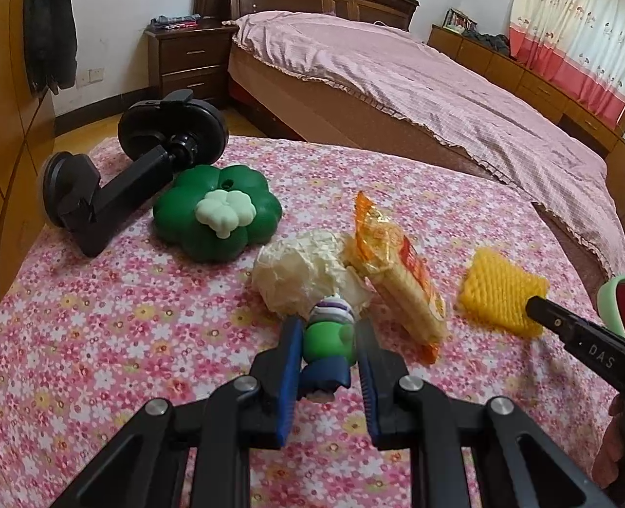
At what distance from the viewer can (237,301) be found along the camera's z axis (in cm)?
17.6

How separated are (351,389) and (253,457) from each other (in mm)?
63

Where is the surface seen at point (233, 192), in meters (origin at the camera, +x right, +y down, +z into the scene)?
(-0.051, -0.039, 0.185)

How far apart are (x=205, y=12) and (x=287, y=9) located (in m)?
0.53

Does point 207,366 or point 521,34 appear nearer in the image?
point 207,366

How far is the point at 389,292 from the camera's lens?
15.0 centimetres

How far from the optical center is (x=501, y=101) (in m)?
1.21

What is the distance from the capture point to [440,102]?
0.78 metres

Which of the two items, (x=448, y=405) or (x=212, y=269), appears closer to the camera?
(x=448, y=405)

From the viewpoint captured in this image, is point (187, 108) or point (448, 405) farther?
point (187, 108)

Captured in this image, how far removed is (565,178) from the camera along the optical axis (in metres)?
0.61

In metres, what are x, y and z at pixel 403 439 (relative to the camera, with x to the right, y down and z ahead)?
(0.022, 0.046, 0.061)

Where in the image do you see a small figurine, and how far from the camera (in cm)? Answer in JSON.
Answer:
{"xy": [329, 343], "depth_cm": 10.2}

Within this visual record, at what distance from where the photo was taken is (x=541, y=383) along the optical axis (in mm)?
160

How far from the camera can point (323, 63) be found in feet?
3.12

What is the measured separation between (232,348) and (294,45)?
1.33 meters

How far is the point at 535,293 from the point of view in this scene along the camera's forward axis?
19.7 centimetres

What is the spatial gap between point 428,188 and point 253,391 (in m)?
0.29
